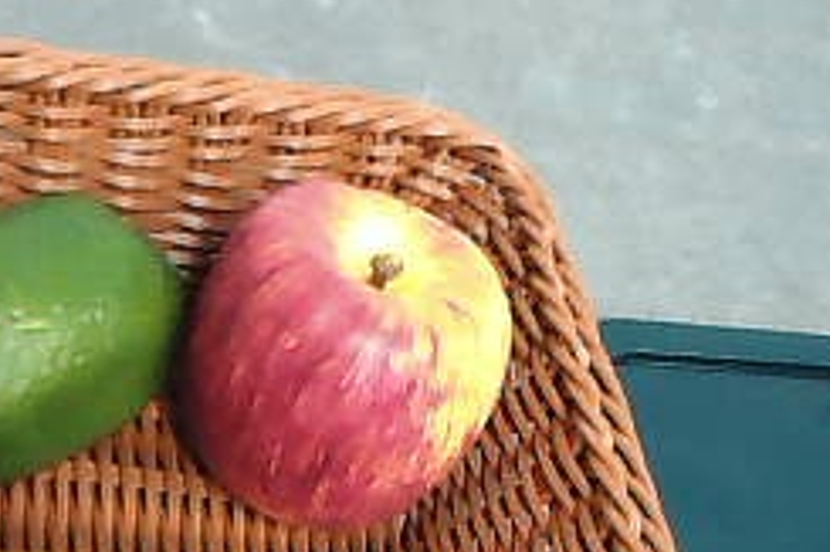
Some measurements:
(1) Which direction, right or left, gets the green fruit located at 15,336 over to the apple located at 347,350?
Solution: right
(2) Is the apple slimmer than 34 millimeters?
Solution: Nope
